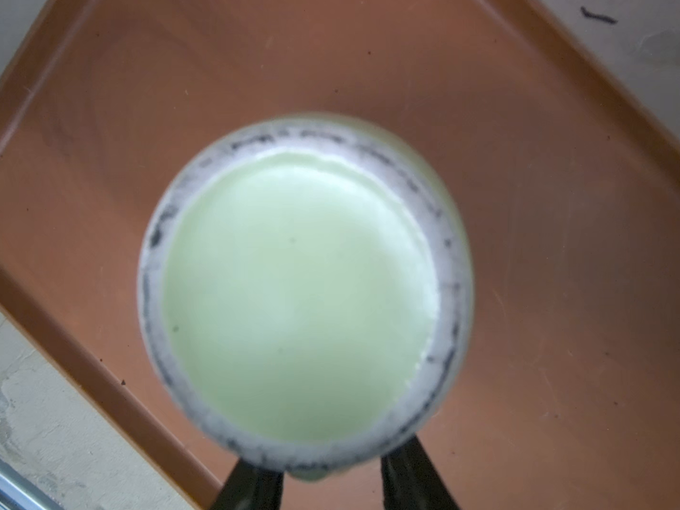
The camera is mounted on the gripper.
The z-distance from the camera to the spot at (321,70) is 14.7 centimetres.
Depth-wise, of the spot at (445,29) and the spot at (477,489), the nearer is the spot at (445,29).
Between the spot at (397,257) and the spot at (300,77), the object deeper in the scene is the spot at (300,77).
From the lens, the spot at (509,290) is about 15.4 centimetres away.
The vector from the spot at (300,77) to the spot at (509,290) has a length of 13.6 centimetres.
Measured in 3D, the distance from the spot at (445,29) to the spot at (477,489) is 20.8 centimetres.
